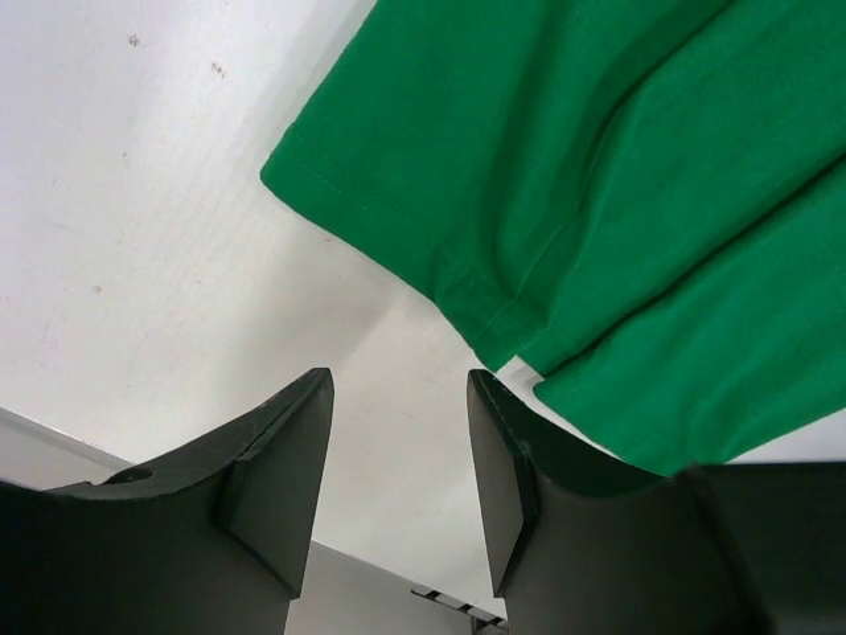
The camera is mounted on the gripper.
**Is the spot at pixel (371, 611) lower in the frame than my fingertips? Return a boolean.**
True.

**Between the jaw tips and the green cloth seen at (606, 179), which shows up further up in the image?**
In the image, the green cloth seen at (606, 179) appears further up.

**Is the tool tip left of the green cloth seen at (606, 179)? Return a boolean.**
true

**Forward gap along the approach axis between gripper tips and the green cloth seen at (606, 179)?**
The green cloth seen at (606, 179): 5.5 centimeters.

